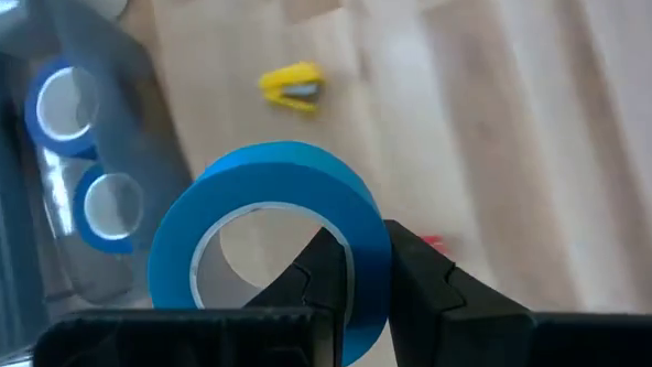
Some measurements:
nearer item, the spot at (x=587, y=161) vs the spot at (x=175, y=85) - The spot at (x=587, y=161)
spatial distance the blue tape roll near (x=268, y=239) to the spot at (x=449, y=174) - 4.9 inches
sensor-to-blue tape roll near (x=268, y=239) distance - 9.4 inches
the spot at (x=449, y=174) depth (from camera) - 8.5 inches
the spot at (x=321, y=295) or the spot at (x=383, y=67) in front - The spot at (x=321, y=295)
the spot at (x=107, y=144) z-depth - 8.1 inches
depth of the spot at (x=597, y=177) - 7.8 inches
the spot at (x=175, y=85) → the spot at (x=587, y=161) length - 10.6 inches
